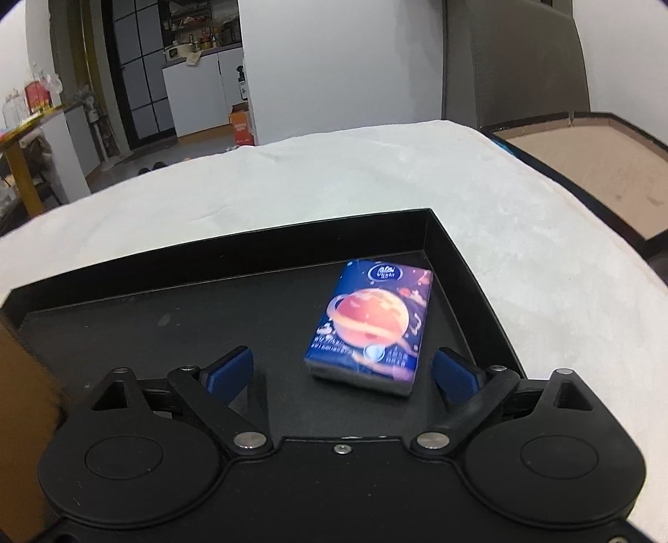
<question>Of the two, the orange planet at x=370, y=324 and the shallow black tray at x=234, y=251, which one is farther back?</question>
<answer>shallow black tray</answer>
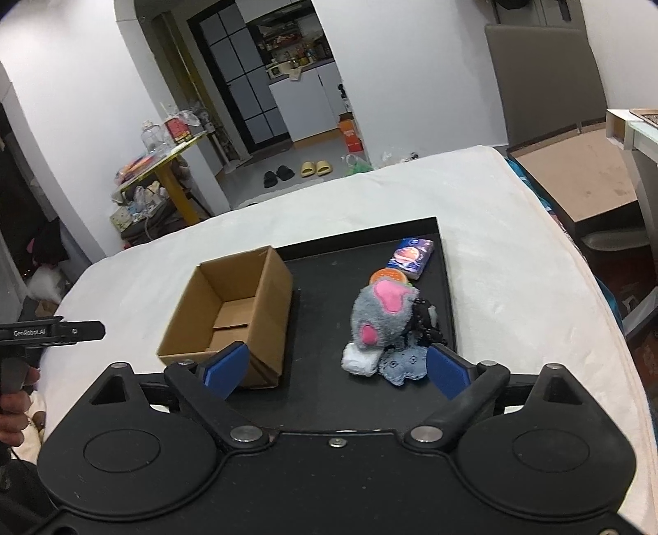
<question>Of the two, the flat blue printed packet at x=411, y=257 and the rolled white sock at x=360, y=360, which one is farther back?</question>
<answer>flat blue printed packet</answer>
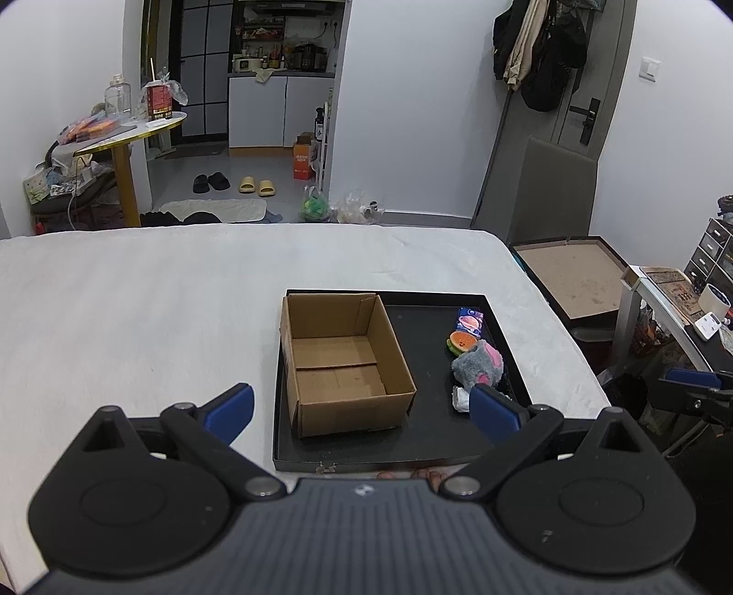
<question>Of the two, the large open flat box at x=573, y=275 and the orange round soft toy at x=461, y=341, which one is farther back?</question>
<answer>large open flat box</answer>
